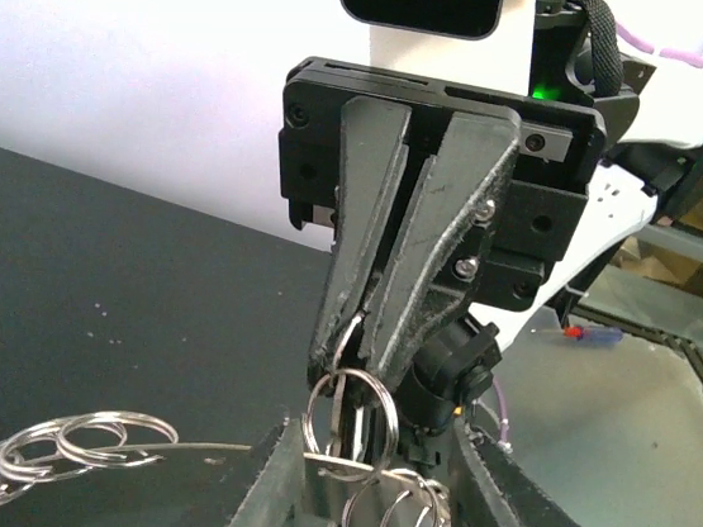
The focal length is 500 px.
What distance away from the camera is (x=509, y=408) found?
58.1cm

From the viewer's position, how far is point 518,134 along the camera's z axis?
133 mm

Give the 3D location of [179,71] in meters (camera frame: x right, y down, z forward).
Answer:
(-0.223, -0.248, 0.660)

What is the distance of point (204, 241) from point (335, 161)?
52.1 centimetres

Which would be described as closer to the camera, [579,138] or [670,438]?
[579,138]

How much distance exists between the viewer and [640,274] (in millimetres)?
2722

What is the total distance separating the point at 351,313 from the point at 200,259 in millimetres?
547

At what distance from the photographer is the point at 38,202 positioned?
2.012 feet

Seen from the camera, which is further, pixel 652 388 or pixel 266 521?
pixel 652 388

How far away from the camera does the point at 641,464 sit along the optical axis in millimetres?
573

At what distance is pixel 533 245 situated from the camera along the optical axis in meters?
0.164

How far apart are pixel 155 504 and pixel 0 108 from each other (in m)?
0.618

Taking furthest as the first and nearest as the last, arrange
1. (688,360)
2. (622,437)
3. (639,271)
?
(639,271) → (688,360) → (622,437)

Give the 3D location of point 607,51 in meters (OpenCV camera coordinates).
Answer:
(0.118, -0.098, 0.226)

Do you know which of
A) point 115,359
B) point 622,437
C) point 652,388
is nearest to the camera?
point 115,359

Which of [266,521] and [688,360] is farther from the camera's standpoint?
[688,360]

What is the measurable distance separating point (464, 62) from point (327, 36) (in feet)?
1.685

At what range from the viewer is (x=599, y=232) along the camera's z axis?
42.8 cm

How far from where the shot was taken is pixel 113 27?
25.10 inches

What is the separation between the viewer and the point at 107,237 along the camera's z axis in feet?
1.972

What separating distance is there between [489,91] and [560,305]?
697mm

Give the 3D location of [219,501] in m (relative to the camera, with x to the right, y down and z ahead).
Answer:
(-0.017, 0.031, 0.065)

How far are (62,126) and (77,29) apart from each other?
13.9 centimetres
